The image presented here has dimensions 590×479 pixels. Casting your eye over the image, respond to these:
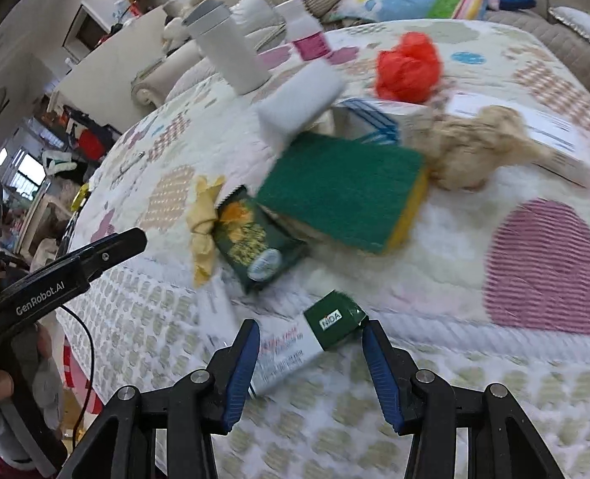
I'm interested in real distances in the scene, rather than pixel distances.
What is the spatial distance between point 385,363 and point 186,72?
174.6 cm

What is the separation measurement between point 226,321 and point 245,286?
0.026 m

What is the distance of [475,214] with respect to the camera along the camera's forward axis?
0.125 meters

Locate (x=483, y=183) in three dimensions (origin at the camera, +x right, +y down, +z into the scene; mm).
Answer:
(119, -39, 131)

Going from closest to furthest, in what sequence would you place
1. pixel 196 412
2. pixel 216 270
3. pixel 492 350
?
1. pixel 196 412
2. pixel 492 350
3. pixel 216 270

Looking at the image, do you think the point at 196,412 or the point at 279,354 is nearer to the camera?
the point at 196,412

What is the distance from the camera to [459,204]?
13.3 centimetres

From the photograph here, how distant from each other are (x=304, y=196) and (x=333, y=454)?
14.7cm

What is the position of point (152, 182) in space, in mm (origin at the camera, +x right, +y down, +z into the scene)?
(-221, -92, 352)

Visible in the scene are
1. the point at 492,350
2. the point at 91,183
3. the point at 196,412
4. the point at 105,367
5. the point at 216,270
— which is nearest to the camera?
the point at 196,412

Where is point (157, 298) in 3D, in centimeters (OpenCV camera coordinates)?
(-13.0, 5.3, 21.6)

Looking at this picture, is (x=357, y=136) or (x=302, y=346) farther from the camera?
(x=357, y=136)

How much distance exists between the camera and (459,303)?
0.109 m

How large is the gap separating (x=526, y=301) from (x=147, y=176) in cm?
48.6

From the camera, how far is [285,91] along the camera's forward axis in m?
0.139

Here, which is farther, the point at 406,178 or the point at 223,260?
the point at 223,260

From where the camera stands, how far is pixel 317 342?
11.7 centimetres

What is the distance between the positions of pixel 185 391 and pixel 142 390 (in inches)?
6.82

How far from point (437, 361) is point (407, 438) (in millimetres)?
41

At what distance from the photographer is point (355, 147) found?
0.153m

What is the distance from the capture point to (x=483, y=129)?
99 mm

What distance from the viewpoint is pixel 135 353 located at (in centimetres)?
19.9

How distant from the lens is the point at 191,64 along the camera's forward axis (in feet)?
4.617
